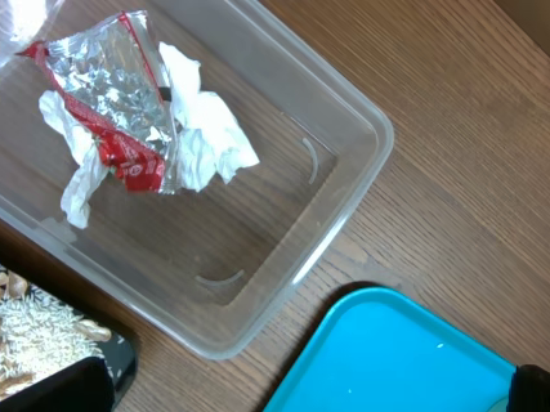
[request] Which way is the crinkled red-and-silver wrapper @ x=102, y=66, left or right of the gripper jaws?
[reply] left
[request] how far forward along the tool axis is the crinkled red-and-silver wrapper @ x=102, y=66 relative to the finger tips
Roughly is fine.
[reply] roughly 22cm
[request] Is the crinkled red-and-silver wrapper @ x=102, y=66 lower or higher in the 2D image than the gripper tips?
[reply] higher
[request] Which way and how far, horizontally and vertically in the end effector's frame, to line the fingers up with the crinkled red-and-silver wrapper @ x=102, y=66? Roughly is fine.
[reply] left by 14cm and up by 5cm
